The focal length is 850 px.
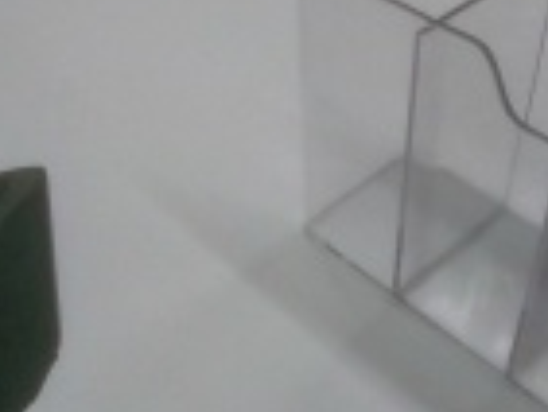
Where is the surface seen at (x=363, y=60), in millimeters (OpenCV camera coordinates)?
(22, -36, 207)

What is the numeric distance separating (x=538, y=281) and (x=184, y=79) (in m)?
0.186

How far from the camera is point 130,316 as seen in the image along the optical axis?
0.854ft

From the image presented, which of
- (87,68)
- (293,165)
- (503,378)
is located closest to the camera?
(503,378)

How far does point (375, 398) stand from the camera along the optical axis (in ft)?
0.774

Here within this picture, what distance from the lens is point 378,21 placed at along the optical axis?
7.64 inches

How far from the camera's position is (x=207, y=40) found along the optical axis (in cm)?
36.2

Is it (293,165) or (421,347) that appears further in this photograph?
(293,165)

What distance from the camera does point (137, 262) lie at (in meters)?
0.275

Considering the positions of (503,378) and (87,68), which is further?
(87,68)

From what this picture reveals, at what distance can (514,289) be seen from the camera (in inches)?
8.30

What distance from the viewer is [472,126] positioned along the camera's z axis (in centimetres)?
19.1

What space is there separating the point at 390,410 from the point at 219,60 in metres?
0.176

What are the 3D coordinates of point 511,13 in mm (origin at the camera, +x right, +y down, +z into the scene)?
(61, -50, 213)

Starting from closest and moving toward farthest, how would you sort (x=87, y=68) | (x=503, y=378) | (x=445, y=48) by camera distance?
(x=445, y=48) → (x=503, y=378) → (x=87, y=68)

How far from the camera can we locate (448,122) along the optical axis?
19.6cm

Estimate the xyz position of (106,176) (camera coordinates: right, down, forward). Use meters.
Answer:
(-0.059, -0.011, 0.305)

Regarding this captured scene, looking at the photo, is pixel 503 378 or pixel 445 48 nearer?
pixel 445 48

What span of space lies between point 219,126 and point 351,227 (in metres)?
0.086

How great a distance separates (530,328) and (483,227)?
3.0 centimetres

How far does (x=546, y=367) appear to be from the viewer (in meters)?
0.219

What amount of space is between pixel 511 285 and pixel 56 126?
189 millimetres
